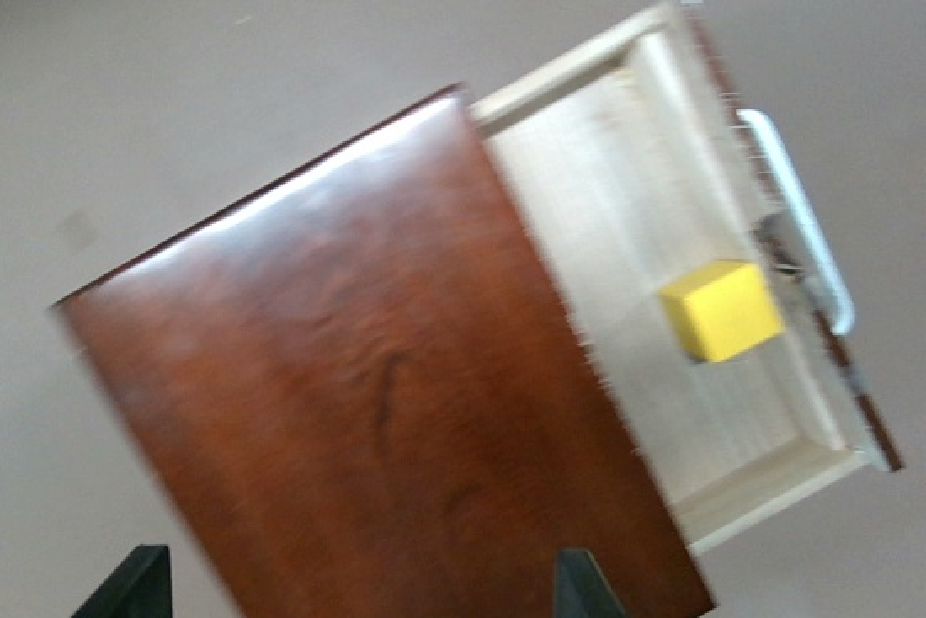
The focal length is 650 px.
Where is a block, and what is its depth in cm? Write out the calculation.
Location: (721, 309)
Opposite edges: (675, 332), (768, 288)
Span in pixels = sqrt((768 - 675)^2 + (332 - 288)^2) = 103 px
Physical span: about 6.3 cm
Distance = focal length * physical span / span in pixels = 650 * 6.3 / 103 = 39.8 cm
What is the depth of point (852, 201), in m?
0.561
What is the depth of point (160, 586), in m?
0.146
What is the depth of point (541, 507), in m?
0.378
